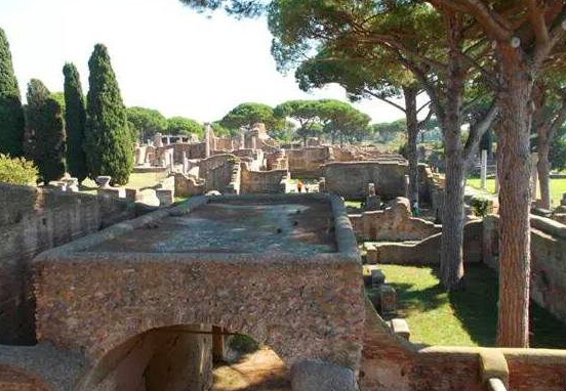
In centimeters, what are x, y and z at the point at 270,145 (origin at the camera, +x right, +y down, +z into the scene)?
(-116, -451, 4825)

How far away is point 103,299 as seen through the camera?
491cm

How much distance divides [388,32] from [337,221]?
7.80 meters

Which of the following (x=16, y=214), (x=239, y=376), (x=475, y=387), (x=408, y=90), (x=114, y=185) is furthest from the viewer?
(x=114, y=185)

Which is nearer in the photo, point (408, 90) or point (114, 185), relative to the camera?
point (408, 90)

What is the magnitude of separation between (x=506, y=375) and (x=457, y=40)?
7120 millimetres

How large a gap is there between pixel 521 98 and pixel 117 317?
274 inches

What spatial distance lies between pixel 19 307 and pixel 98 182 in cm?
1682

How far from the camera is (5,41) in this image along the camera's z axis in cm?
2313

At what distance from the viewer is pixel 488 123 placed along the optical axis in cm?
1252

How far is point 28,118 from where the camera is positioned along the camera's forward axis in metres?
24.0

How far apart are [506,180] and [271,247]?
4.80m

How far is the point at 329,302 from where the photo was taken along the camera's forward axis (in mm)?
4737

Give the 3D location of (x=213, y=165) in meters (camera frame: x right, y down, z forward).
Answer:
(-4.44, -1.94, 34.07)

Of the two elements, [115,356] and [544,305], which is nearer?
[115,356]

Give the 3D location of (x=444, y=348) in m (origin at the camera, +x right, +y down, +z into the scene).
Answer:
(2.39, 2.27, 7.80)

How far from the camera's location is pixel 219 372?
30.9 ft

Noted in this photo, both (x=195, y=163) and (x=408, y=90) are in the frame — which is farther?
(x=195, y=163)

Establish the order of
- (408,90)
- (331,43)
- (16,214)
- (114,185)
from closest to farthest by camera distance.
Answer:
(16,214)
(331,43)
(408,90)
(114,185)

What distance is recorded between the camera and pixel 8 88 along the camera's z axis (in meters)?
23.1

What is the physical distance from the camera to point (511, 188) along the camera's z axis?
8.53m

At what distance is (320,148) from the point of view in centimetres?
3820

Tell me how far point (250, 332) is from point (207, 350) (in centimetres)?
444
